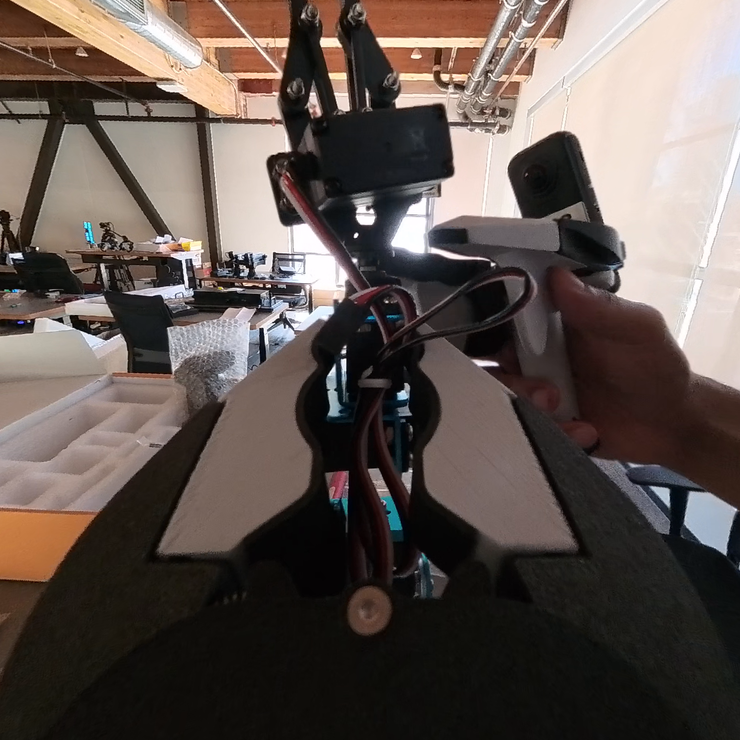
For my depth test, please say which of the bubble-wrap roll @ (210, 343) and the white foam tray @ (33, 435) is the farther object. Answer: bubble-wrap roll
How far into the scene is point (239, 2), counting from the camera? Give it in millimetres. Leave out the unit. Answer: 3782
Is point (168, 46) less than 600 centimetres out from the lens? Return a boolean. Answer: True
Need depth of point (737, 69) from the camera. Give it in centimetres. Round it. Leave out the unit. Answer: 175
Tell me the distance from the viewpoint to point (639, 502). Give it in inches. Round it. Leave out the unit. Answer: 85
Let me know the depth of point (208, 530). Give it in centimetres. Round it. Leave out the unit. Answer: 7
